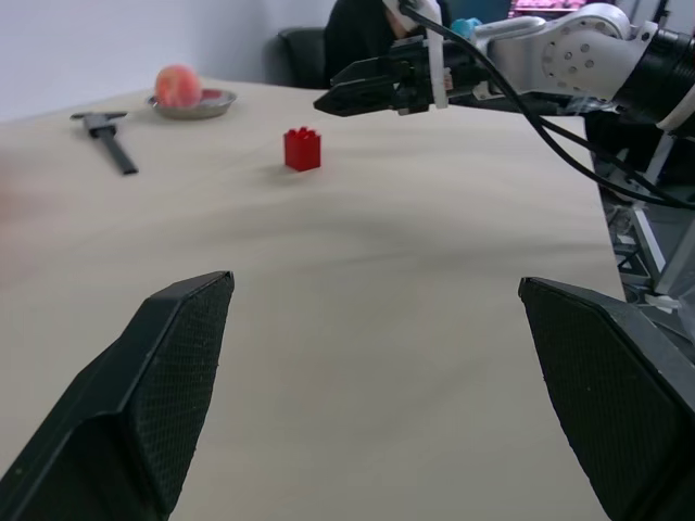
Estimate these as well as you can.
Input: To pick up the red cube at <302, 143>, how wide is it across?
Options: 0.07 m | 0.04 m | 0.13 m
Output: 0.04 m
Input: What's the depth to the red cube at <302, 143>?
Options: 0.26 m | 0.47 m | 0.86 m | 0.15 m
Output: 0.47 m
